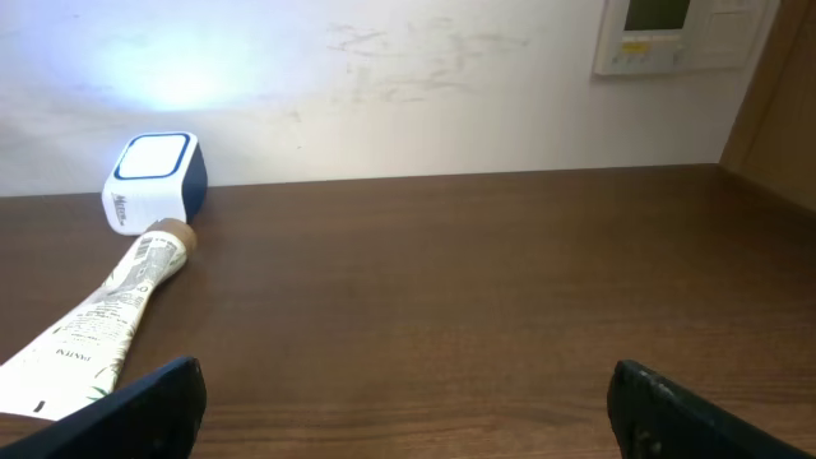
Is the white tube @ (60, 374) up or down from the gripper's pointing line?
Down
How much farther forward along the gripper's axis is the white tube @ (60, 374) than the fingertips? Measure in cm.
Approximately 14.1 centimeters
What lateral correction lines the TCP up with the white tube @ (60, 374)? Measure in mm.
Left: 237 millimeters
